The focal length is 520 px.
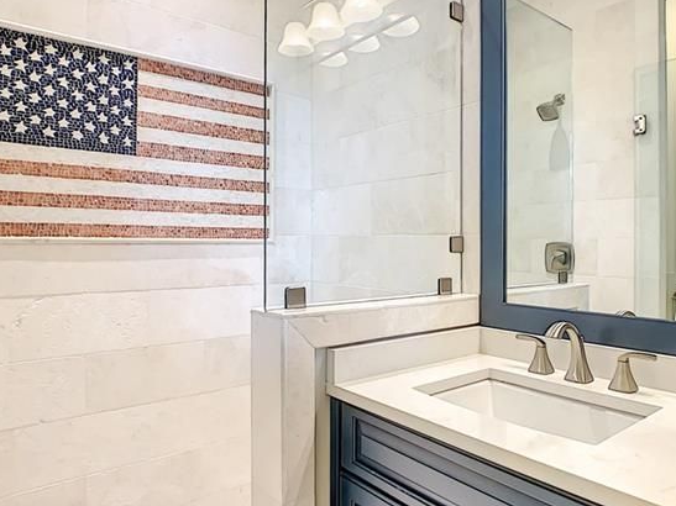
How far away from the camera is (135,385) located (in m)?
1.98

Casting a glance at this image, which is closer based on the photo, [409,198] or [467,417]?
[467,417]

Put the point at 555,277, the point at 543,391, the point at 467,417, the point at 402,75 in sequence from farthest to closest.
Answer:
1. the point at 402,75
2. the point at 555,277
3. the point at 543,391
4. the point at 467,417

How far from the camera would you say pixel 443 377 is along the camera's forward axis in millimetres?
1364

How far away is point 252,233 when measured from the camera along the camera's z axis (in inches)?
88.7

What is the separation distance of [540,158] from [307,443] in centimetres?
108

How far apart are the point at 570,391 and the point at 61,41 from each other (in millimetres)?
1916

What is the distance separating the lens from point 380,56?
5.94 ft

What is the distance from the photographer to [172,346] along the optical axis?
2.06 metres

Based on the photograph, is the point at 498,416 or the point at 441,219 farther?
the point at 441,219

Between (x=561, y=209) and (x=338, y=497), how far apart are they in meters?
1.04

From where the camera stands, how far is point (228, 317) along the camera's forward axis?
2198mm

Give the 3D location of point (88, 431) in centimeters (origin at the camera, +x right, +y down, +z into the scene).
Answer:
(-87, 63, 188)

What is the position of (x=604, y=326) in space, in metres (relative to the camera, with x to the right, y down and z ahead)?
(0.71, 0.19, 1.34)

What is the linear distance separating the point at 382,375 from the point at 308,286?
309mm

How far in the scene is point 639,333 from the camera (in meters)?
1.26

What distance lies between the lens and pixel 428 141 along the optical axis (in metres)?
1.77

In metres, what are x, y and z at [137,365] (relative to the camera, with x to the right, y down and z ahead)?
(-0.74, 0.42, 1.98)

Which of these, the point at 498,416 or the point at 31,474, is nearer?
the point at 498,416

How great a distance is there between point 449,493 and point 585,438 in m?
0.41

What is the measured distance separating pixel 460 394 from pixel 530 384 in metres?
0.18

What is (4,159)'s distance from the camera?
1.73 meters

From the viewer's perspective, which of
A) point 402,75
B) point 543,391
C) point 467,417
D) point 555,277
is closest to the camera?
point 467,417
